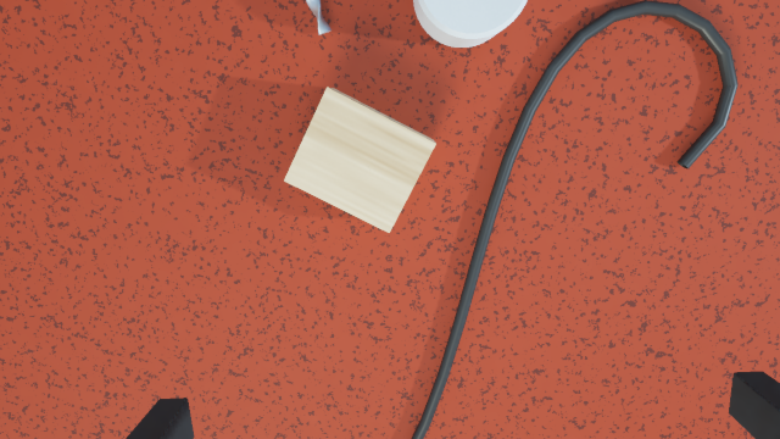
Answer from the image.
1. How far must I push the gripper forward so the fingertips line up with the block?
0.094 m.
2. How far must I push the gripper forward so the fingertips line up with point (755, 196)?
0.109 m.
3. How far must I push the gripper forward so the fingertips line up with point (679, 312)?
0.108 m.
4. How far must I push the gripper forward so the fingertips line up with point (245, 351)?
0.113 m.
5. Sideways, where's the block compared to the fingertips?
0.024 m left.
